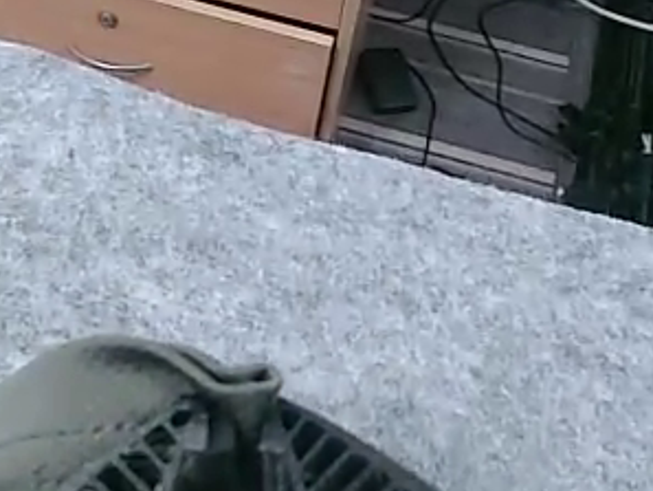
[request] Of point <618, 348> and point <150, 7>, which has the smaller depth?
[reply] point <618, 348>
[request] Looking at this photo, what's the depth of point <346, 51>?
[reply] approximately 97.8cm
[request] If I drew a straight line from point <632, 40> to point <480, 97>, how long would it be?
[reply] approximately 20.1cm
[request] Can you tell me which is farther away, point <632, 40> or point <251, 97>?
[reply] point <632, 40>
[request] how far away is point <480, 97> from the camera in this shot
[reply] approximately 125.6cm
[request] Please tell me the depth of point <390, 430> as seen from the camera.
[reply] approximately 21.8cm
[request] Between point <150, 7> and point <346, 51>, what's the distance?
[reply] approximately 19.3cm
